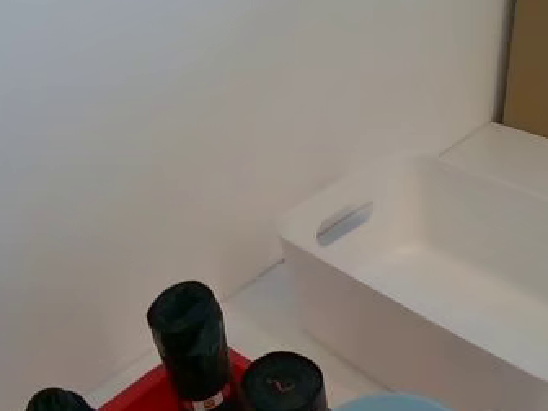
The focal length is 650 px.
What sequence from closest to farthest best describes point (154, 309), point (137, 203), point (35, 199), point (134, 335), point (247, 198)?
point (154, 309) → point (35, 199) → point (137, 203) → point (134, 335) → point (247, 198)

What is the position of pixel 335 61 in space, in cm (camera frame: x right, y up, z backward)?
(6.5, 15.0, -67.6)

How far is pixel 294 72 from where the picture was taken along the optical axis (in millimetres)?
638

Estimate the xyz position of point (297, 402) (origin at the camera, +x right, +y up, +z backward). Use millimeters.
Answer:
(13, -104, -337)

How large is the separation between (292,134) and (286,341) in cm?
20.9

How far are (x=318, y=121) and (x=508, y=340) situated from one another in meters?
0.296

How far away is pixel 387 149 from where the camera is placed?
79.4 cm

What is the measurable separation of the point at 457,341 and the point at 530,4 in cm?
61.7

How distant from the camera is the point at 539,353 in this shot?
54.8 cm

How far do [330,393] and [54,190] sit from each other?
275 millimetres

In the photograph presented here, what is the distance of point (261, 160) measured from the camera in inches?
25.39

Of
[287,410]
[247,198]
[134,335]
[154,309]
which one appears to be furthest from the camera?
[247,198]

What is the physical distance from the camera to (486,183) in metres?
0.595

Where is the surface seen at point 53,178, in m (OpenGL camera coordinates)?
(-0.159, 0.019, -0.497)

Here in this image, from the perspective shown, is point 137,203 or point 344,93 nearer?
point 137,203

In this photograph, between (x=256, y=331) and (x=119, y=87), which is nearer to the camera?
(x=119, y=87)

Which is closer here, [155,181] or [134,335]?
[155,181]

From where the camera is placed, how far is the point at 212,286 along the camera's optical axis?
0.653 metres

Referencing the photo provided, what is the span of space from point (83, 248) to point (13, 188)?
79 mm

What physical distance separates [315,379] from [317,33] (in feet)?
1.300

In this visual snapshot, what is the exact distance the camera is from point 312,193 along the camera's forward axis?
0.718 m

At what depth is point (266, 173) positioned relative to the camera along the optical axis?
0.655m

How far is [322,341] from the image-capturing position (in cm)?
59.1
